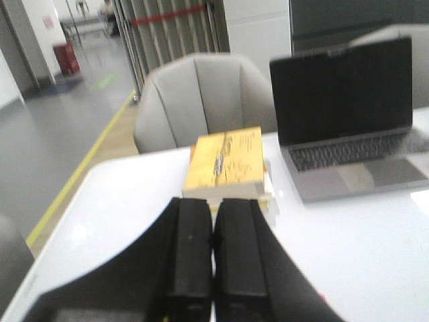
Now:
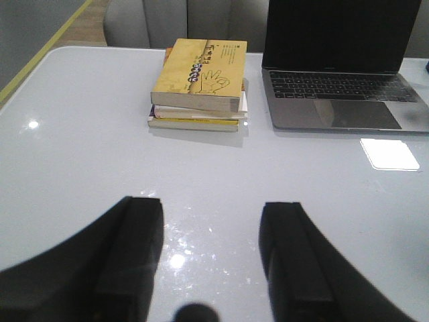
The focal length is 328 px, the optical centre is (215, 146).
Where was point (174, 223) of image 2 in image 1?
hidden
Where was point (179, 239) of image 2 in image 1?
hidden
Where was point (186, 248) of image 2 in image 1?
hidden
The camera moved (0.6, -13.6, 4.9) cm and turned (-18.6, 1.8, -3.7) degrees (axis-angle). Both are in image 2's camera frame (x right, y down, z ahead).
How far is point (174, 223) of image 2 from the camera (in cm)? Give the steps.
Same point in image 1: hidden, so can't triangulate
Estimated depth ≈ 41.5 cm
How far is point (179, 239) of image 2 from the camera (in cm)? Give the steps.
Same point in image 1: hidden, so can't triangulate
Estimated depth ≈ 39.8 cm
